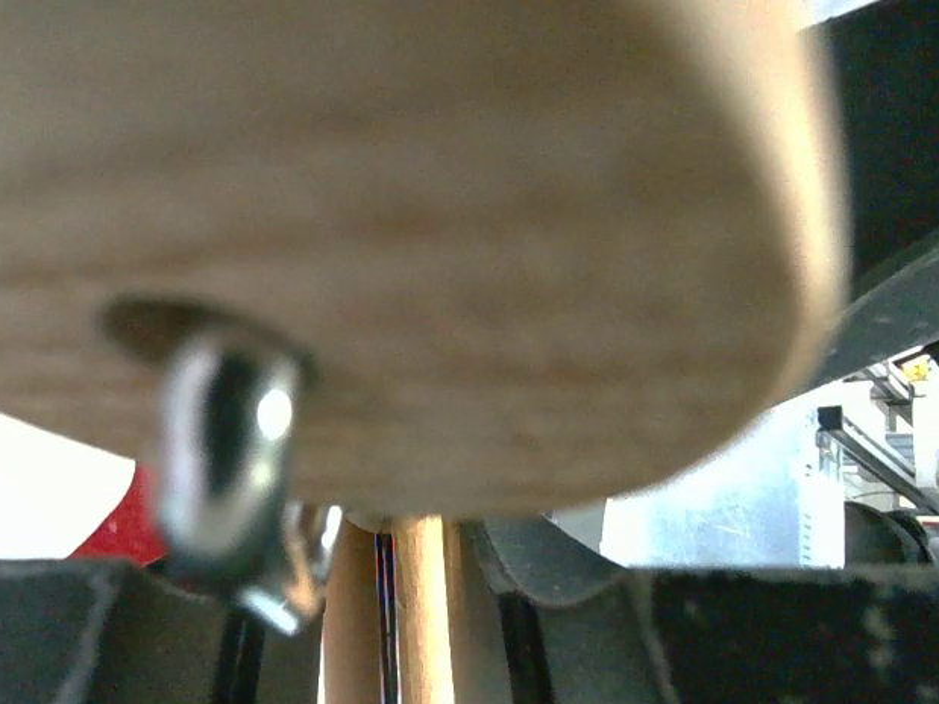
> Checking: how far is the wooden roller at column 499, row 190 from my camera right now? In metres, please. Leave out the unit.
0.037
